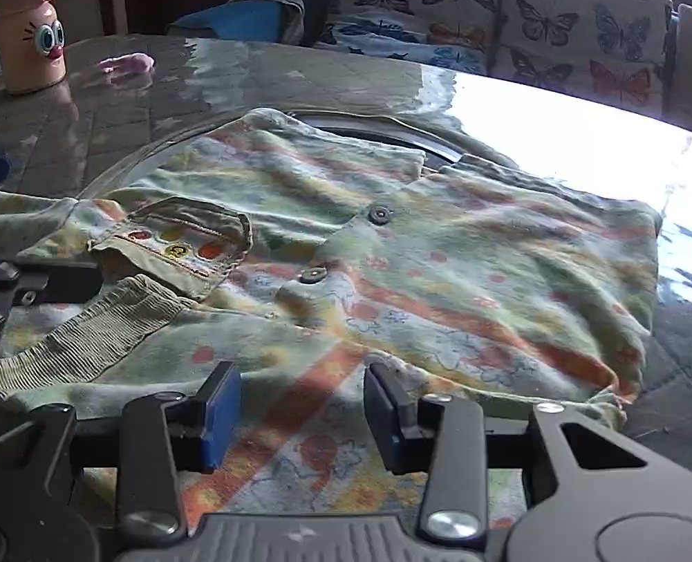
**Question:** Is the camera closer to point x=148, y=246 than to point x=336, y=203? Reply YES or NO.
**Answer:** YES

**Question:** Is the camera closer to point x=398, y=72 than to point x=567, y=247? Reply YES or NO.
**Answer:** NO

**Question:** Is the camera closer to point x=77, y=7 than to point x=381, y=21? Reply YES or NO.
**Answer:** NO

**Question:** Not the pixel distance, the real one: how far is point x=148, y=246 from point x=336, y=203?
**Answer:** 11.7 cm

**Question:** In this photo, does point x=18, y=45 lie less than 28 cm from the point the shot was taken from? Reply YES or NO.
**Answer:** NO

